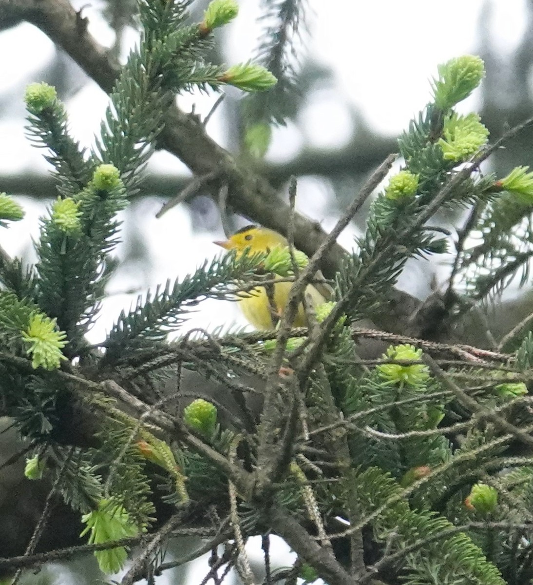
Input: How broad is the bare twig near 188,192? Answer in a sentence.
Output: The real width of the bare twig near 188,192 is roughly 0.6cm.
Input: Longest side of the bare twig near 188,192 — how long? Answer in a sentence.
Output: From one end to the other, the bare twig near 188,192 is roughly 4.1cm.
Input: Find the distance between the bare twig near 188,192 and the camera. Answer in a sentence.
Output: The bare twig near 188,192 has a depth from the camera of 63.5cm.
